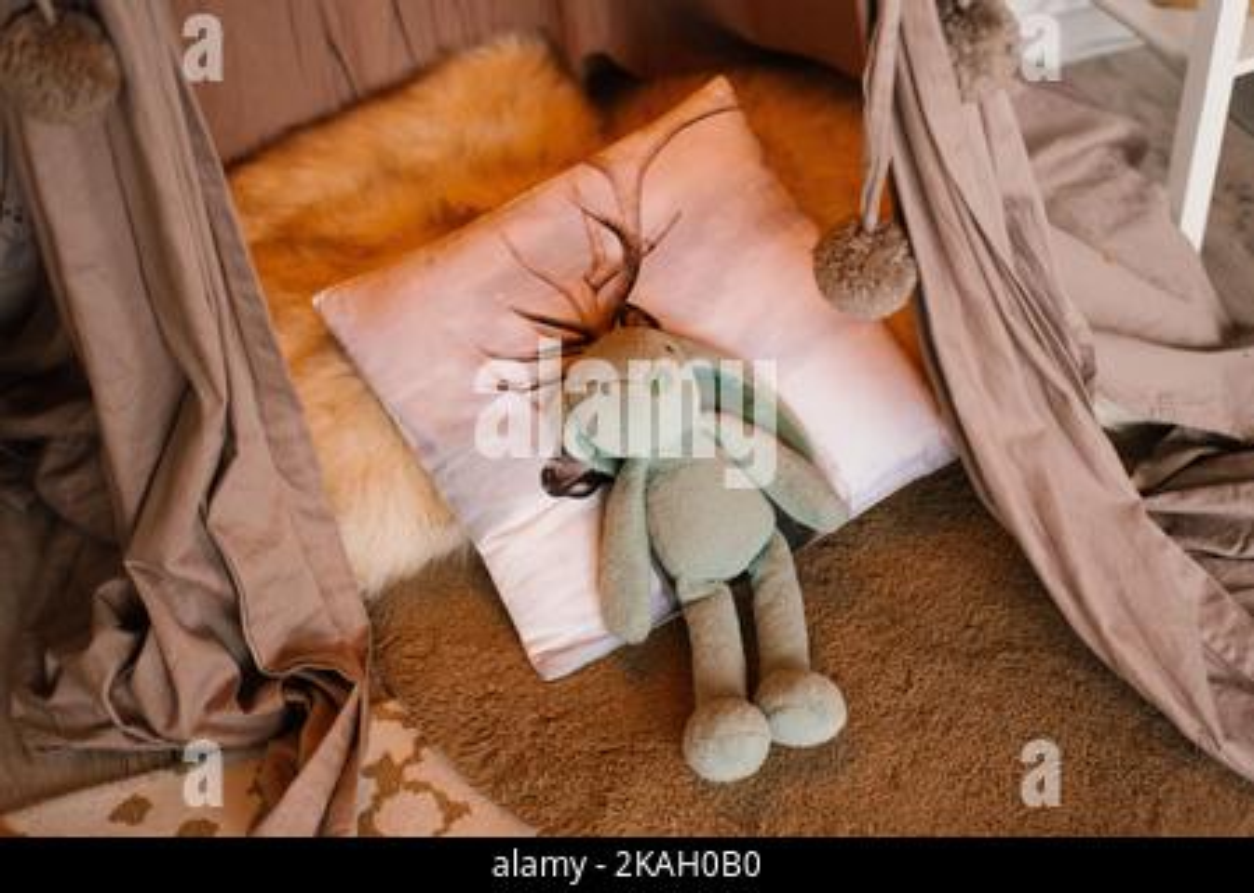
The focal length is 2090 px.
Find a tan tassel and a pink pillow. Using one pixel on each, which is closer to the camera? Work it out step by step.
Tan tassel: pixel (867, 269), depth ≈ 131.1 cm
Pink pillow: pixel (685, 291), depth ≈ 149.0 cm
Depths: 131.1 < 149.0
Closer to the camera: tan tassel
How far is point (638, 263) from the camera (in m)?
1.500
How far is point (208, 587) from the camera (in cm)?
144.7
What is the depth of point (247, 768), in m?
1.462
